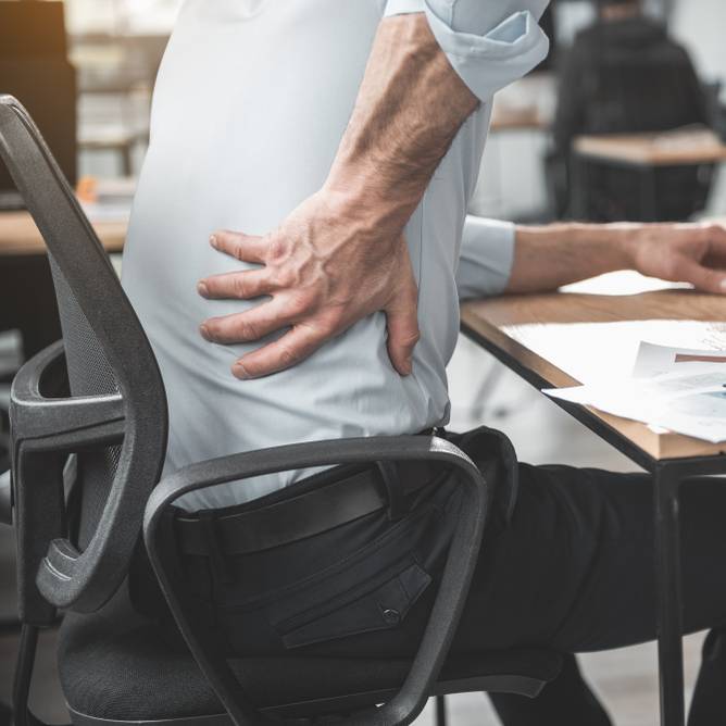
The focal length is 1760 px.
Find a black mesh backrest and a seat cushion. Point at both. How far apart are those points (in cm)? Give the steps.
Black mesh backrest: pixel (85, 383), depth ≈ 171.6 cm
Seat cushion: pixel (180, 689), depth ≈ 163.9 cm
Difference across the image ≈ 30.2 cm
Depth difference = 171.6 - 163.9 = 7.7 cm
Distance = √(difference across the image² + depth difference²) = √(30.2² + 7.7²) = 31.2 cm
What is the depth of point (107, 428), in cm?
163.2
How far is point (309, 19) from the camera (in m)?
1.67
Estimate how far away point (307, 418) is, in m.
1.68
